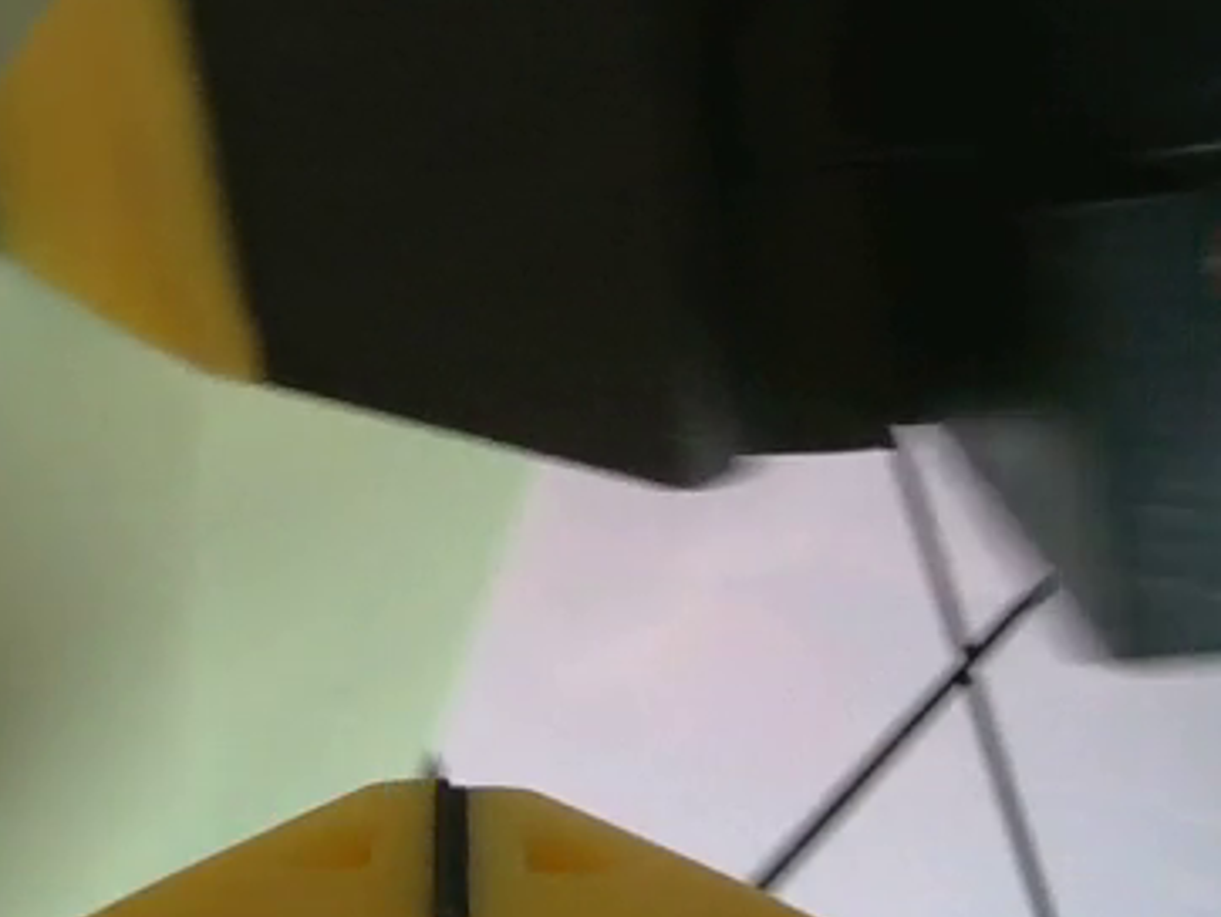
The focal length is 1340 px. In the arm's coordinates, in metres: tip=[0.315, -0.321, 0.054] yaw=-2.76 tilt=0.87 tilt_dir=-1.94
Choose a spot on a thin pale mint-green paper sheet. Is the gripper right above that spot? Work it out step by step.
Thin pale mint-green paper sheet: pixel (173, 598)
Spot straight below the gripper: (151, 766)
Error right in the picture ≈ 0.002 m
Error up in the picture ≈ 0.016 m
Picture right, in the arm's axes = (cos(yaw), sin(yaw)) = (cos(-2.76), sin(-2.76)) = (-0.928, -0.372)
Picture up, in the arm's axes = (-sin(yaw), cos(yaw)) = (0.372, -0.928)
Move = error right · picture right + error up · picture up = 0.002 · (-0.928, -0.372) + 0.016 · (0.372, -0.928) = (0.004, -0.016) m
Goal = tip + move = (0.315, -0.321) + (0.004, -0.016) = (0.319, -0.337) m
Length of the move = √(0.004² + (-0.016)²) = 0.016 m
Lined up (within 0.02 m)? 0.016 < 0.02, so yes
